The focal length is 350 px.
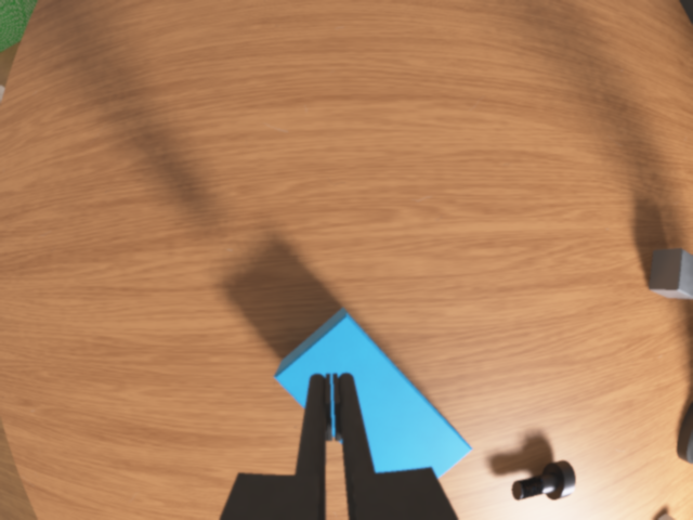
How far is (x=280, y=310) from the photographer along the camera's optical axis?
19.6cm

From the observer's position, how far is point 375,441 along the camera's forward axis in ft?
0.529

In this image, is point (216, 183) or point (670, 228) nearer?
point (216, 183)

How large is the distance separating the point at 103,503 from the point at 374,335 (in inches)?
10.17

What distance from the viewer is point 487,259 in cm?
20.4

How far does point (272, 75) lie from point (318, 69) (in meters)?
0.031

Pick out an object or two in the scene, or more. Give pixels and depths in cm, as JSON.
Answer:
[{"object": "block", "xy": [381, 397], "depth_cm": 16.2}, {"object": "bolt", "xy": [550, 482], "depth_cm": 17.9}]

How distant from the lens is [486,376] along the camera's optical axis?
0.660 feet

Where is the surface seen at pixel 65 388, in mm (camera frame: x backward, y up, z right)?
(-183, -94, -205)

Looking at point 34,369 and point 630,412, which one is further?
point 630,412

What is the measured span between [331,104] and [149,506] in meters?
0.312

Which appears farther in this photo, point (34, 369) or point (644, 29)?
point (644, 29)

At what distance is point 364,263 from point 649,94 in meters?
0.335

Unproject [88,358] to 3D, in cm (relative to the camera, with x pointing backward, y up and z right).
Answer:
(-18.6, -6.7, -17.7)

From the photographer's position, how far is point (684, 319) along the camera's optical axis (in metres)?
0.215

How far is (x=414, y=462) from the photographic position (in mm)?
162

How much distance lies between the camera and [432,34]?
21.0 cm

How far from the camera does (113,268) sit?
19.0 cm
